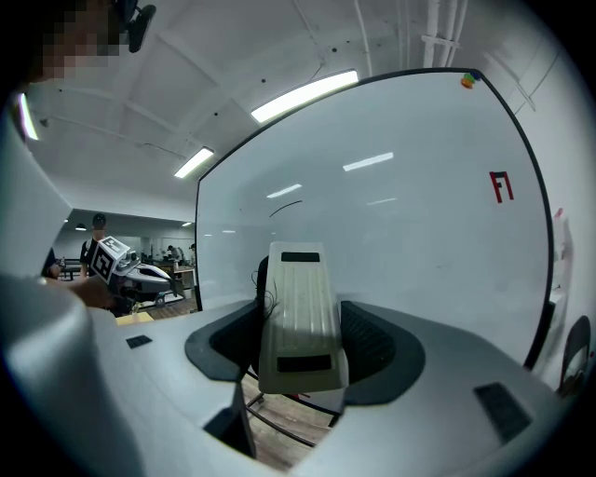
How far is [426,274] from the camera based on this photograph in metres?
0.18

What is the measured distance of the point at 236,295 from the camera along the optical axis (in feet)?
1.42

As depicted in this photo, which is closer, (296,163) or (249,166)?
(296,163)

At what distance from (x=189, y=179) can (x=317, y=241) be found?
17.218 feet

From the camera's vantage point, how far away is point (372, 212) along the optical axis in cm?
23.5

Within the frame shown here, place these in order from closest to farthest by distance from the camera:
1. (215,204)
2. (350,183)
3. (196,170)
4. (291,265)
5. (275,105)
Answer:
(291,265) → (350,183) → (215,204) → (275,105) → (196,170)

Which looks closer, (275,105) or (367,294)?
(367,294)

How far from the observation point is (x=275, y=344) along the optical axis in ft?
0.25

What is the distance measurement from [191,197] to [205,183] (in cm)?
467.7

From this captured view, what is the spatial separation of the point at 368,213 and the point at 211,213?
1.950 feet

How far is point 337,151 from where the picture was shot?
0.27 meters

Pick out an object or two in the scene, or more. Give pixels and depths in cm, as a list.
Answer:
- eraser (298, 308): 8.5 cm

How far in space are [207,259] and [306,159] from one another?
0.57 metres

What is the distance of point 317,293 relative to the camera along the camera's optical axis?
0.09 metres

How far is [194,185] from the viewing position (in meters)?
3.91

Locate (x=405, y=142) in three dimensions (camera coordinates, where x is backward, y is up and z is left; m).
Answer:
(-0.200, 0.174, -0.202)

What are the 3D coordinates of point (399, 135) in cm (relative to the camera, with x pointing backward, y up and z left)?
(-20.6, 19.1, -19.5)

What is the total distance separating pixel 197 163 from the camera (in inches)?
82.58
